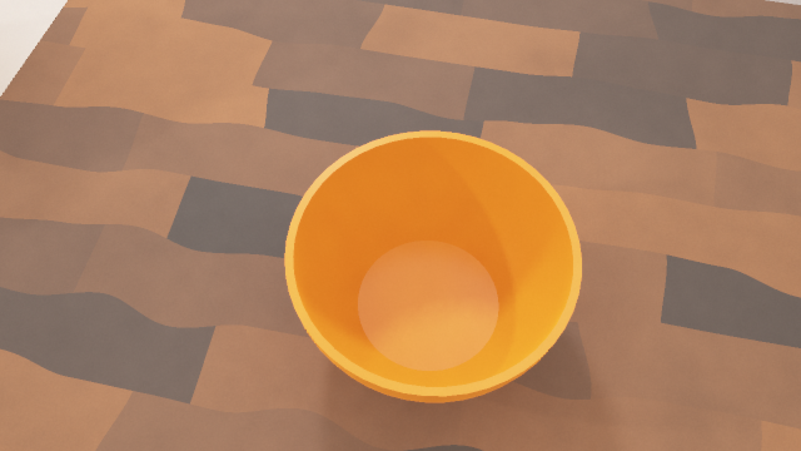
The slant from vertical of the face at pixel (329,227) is 22°.
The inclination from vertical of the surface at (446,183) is 23°.
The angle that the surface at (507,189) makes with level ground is 74°.
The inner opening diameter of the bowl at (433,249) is 3.9 inches.
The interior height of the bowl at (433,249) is 1.9 inches.
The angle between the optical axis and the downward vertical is 30°.
